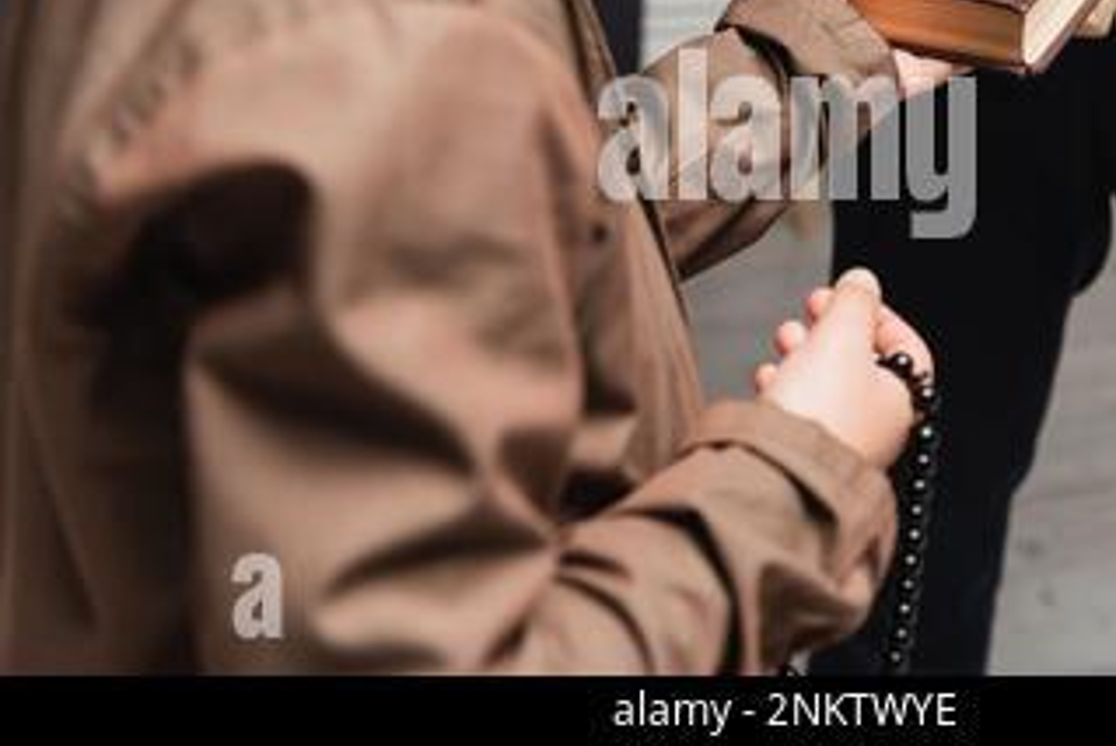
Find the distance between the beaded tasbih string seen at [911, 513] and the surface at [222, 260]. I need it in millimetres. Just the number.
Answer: 548
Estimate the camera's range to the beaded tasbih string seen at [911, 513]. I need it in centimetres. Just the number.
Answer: 145.5
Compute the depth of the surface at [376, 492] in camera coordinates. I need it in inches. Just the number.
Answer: 39.7
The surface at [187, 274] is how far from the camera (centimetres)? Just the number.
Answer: 102.6
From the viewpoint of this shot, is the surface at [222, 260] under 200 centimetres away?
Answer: Yep
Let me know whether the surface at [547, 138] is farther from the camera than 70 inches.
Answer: Nope
